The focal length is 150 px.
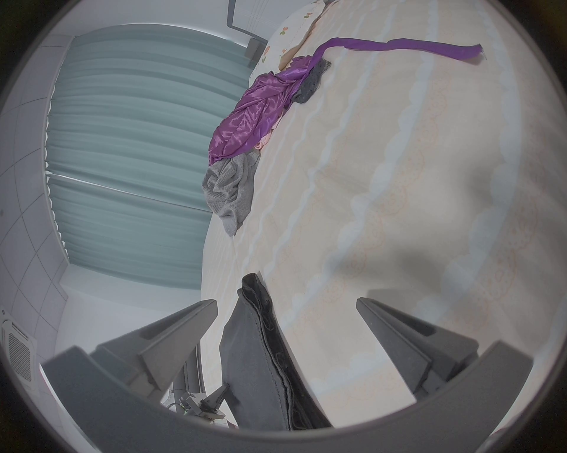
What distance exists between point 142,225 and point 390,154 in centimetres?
223.0

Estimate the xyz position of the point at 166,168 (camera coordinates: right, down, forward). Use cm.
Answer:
(-115.0, -57.3, 123.0)

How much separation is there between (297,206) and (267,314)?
14.6cm

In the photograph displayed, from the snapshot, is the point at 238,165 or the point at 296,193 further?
the point at 238,165

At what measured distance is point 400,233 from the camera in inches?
3.21

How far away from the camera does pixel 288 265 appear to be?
17.7cm

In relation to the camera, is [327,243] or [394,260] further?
[327,243]

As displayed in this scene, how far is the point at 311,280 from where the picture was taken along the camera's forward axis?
141 mm

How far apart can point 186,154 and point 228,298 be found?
1456 millimetres

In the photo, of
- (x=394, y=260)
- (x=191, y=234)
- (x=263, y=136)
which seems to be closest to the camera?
(x=394, y=260)

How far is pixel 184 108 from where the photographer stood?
3.231ft

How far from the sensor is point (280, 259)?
0.193 m

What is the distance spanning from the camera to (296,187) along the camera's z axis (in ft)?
0.641

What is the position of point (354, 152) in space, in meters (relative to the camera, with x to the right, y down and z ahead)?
(0.065, -0.067, 0.123)

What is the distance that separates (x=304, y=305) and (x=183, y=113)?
5.407ft

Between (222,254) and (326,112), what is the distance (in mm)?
520

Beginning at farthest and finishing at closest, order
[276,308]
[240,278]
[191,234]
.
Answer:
[191,234] → [240,278] → [276,308]

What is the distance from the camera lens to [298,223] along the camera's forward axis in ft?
0.576

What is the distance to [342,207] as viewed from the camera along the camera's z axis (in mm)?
127

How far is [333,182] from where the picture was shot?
140 mm

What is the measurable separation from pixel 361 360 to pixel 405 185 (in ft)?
0.404

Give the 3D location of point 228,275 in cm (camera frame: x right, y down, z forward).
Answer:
(-15.6, 13.8, 41.1)

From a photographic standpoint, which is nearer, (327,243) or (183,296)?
(327,243)
